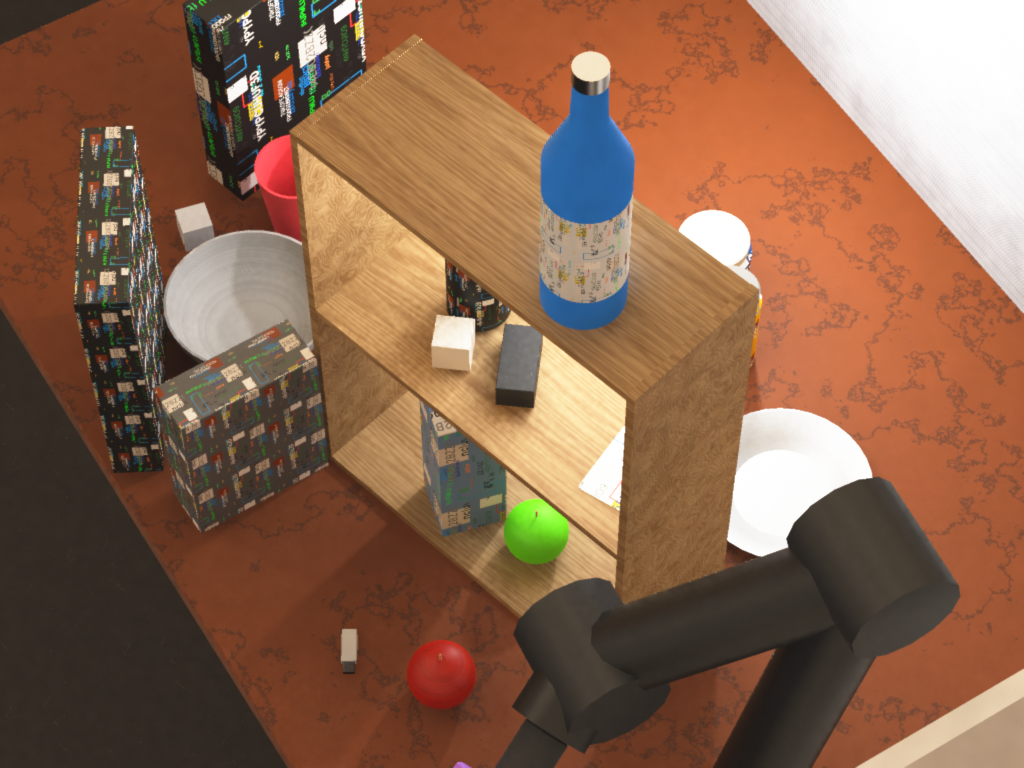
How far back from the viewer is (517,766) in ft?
7.554

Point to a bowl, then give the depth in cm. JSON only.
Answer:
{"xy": [237, 292], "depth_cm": 298.7}

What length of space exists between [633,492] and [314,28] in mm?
819

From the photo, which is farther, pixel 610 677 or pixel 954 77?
pixel 954 77

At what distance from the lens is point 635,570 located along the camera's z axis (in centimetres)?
251.9

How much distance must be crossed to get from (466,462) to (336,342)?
0.589 feet

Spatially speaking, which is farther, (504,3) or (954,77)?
(504,3)

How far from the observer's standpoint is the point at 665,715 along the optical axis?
8.867 ft

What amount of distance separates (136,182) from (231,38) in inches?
8.52

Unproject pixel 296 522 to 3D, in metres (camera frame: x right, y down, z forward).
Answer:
(-0.228, 0.146, 2.829)

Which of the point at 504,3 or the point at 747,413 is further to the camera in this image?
the point at 504,3

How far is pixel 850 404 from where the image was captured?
9.548ft

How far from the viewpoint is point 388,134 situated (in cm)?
241.6

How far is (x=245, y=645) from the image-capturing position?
108.19 inches

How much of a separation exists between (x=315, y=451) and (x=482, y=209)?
1.792ft

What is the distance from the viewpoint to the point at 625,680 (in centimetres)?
226.4

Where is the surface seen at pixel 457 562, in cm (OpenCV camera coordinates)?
(-5.7, 18.6, 279.2)

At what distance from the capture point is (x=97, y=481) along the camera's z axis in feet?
12.331

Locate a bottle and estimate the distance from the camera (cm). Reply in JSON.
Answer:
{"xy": [586, 206], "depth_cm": 215.2}
